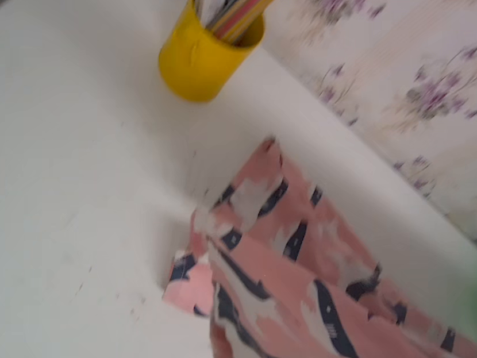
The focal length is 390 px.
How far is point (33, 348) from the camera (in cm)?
34.2
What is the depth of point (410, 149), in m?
0.66
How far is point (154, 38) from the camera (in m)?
0.50
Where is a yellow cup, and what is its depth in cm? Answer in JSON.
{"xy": [200, 60], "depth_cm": 44.2}
